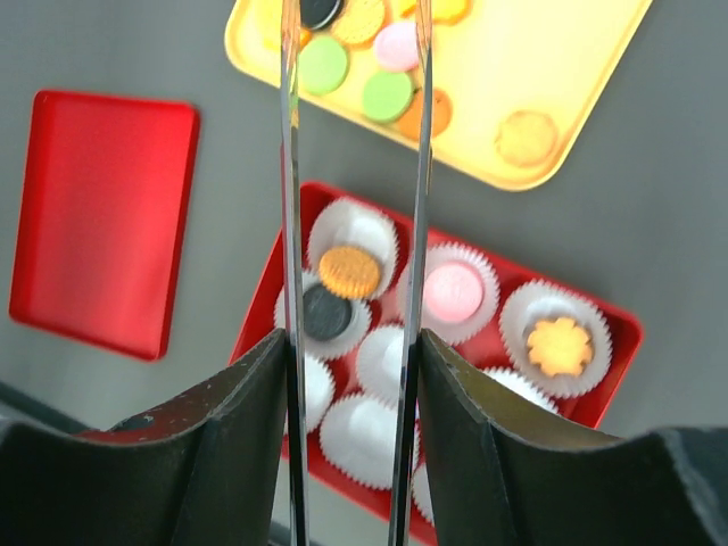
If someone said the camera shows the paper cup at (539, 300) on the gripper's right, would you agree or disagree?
Agree

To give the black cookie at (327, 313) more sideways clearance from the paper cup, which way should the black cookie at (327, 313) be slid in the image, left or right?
Left

